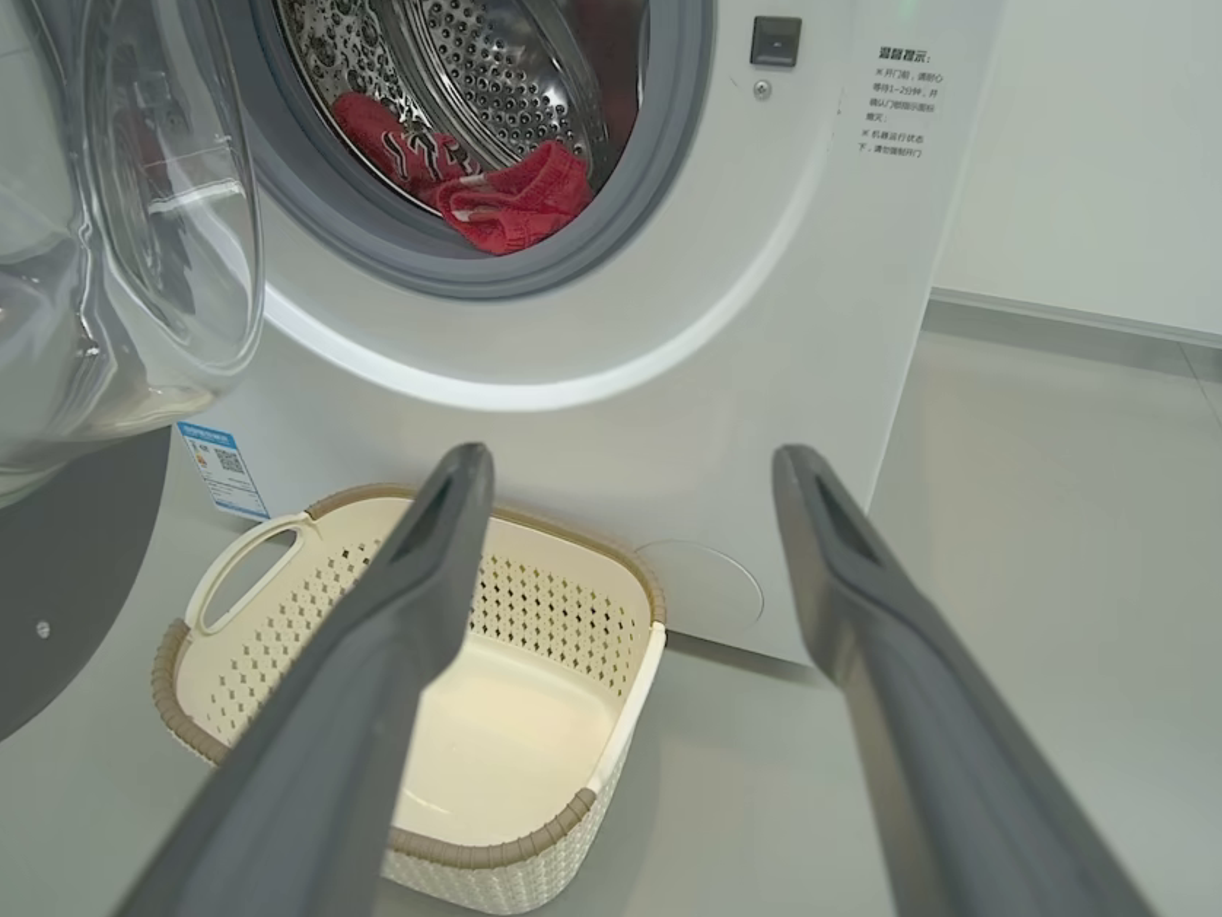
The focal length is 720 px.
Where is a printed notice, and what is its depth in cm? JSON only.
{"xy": [904, 82], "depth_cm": 30.0}
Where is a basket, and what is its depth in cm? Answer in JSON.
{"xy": [528, 709], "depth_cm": 53.5}
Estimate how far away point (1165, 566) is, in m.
0.662
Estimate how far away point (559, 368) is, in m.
0.468
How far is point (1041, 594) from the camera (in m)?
0.635
